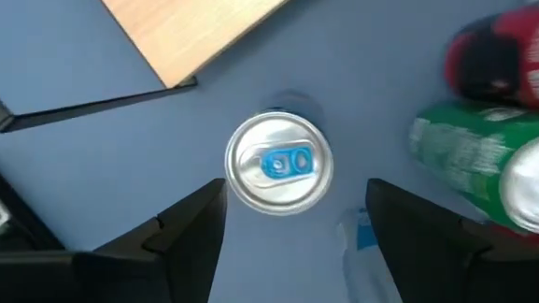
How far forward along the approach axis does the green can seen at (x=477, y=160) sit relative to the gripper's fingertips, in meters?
About 0.052 m, forward only.
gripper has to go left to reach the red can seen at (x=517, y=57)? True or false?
false
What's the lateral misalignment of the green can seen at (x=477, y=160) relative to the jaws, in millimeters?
103 mm to the right to line up with the green can seen at (x=477, y=160).
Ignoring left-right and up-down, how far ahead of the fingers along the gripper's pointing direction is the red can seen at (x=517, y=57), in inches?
Estimated 2.8 in.
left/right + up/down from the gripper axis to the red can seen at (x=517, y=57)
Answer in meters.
The alignment correction needed for the red can seen at (x=517, y=57) in gripper coordinates is 0.124 m to the right and 0.042 m up.
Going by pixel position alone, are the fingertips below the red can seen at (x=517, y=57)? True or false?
True.
